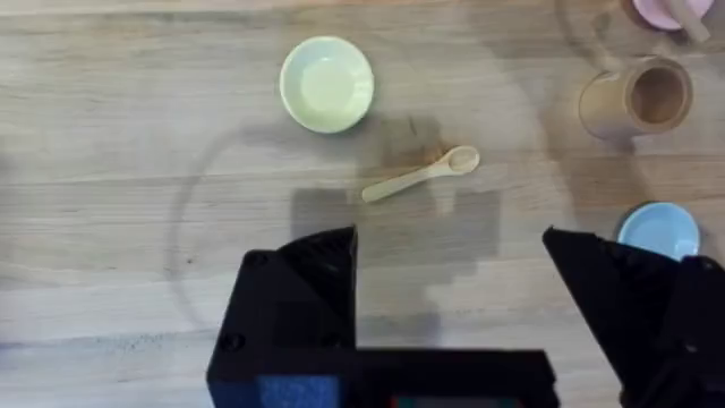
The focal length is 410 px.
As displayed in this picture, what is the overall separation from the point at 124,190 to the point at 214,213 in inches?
3.14

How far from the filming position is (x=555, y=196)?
0.39m

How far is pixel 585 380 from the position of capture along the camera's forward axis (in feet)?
1.33

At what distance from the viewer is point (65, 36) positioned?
0.35 metres

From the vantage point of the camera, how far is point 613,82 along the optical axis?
1.119 ft

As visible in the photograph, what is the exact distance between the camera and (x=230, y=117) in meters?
0.36

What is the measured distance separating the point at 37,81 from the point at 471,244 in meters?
0.40

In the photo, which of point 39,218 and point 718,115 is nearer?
point 39,218

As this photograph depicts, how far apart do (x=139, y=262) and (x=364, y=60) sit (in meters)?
0.27

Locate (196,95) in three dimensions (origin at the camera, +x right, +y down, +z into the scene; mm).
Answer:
(-141, -97, 357)

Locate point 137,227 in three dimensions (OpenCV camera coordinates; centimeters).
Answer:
(-19.6, 1.7, 36.5)

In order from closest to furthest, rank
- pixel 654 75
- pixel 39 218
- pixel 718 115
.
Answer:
pixel 654 75, pixel 39 218, pixel 718 115

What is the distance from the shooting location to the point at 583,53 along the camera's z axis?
37.6 cm

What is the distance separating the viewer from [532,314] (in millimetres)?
396

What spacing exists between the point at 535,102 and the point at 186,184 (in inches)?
12.70

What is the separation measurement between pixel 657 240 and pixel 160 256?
464mm

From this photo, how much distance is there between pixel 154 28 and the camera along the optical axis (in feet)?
1.15

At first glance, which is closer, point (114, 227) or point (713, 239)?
point (114, 227)

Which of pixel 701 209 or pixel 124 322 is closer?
pixel 124 322

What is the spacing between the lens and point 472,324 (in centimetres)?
39.3

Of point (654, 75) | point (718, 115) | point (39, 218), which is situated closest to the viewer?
point (654, 75)

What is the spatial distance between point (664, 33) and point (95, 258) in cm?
55.3

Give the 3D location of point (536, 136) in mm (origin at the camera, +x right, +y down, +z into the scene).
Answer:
(163, -66, 380)
